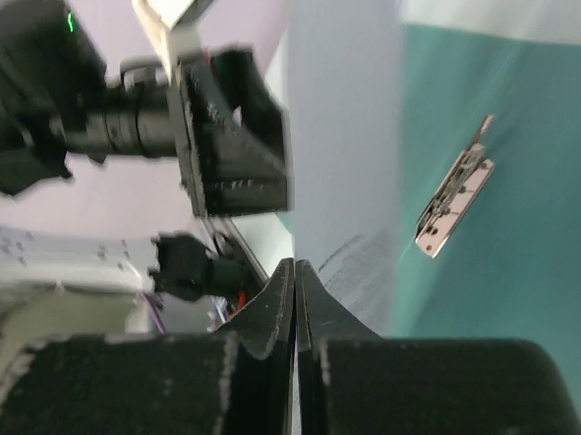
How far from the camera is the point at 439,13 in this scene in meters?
0.421

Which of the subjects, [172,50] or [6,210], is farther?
[6,210]

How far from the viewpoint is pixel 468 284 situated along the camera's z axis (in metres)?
0.326

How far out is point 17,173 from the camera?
0.315 m

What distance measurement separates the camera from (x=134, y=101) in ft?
0.901

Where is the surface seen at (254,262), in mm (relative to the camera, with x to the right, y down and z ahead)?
(-59, 73, 624)

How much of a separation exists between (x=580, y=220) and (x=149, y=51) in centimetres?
69.4

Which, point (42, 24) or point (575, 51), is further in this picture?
point (575, 51)

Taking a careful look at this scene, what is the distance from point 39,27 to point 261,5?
582 millimetres

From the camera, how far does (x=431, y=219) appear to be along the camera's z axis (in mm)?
366

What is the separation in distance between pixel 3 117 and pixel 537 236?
412 mm

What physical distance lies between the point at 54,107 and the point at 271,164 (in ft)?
0.518

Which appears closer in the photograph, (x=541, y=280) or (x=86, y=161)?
(x=541, y=280)

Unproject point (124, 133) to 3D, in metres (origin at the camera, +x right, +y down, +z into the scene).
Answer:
(-0.120, -0.061, 0.279)

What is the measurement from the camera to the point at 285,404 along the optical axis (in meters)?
0.064

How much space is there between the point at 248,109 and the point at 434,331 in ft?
0.848

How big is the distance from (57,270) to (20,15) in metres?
0.340

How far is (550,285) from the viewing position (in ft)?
0.899

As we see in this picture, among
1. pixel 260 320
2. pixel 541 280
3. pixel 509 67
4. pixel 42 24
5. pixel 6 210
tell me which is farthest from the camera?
pixel 6 210

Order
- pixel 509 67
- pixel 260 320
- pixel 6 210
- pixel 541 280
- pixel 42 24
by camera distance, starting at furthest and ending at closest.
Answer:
pixel 6 210
pixel 509 67
pixel 541 280
pixel 42 24
pixel 260 320

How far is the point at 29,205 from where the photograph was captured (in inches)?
29.38

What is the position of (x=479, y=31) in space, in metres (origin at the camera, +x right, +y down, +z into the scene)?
(0.186, -0.184, 0.373)

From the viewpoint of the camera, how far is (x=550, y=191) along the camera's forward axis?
0.945 feet
